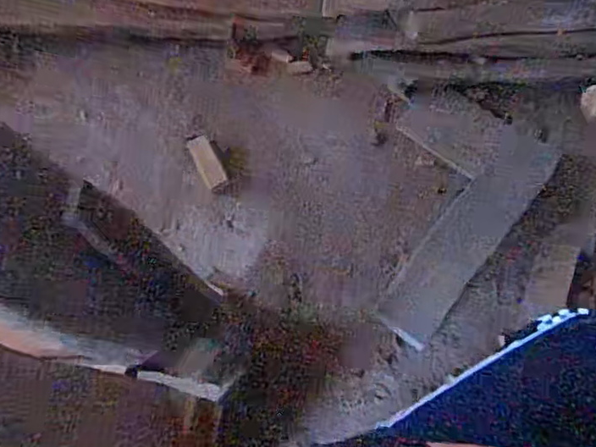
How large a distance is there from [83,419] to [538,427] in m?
0.547

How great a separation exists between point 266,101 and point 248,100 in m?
0.044

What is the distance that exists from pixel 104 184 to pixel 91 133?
0.111 metres

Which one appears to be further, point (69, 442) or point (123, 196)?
point (123, 196)

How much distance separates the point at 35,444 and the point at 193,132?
76.4cm

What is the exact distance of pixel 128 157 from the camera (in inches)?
48.97

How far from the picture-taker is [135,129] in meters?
1.235

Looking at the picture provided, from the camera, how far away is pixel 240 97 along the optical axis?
4.264 ft

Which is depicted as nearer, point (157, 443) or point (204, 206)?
point (157, 443)

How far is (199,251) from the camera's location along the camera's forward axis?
4.002 ft

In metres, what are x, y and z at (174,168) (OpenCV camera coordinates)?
(-0.274, -0.124, 1.258)

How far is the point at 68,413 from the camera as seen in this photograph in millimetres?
713

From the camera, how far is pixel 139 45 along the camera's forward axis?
118.6 centimetres

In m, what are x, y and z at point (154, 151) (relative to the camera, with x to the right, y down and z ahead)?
(-0.320, -0.160, 1.263)

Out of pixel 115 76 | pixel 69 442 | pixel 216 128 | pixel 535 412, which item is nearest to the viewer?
pixel 535 412

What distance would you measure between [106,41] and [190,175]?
319 millimetres

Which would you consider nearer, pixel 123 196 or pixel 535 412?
pixel 535 412

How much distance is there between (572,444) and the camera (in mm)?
484

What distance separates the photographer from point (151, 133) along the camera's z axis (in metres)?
1.253

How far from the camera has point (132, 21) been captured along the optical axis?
1168mm

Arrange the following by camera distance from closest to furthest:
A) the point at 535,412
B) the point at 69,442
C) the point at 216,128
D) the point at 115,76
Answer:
1. the point at 535,412
2. the point at 69,442
3. the point at 115,76
4. the point at 216,128

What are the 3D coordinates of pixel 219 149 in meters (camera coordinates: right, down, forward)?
(-0.176, -0.168, 1.266)

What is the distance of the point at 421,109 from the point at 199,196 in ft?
1.788
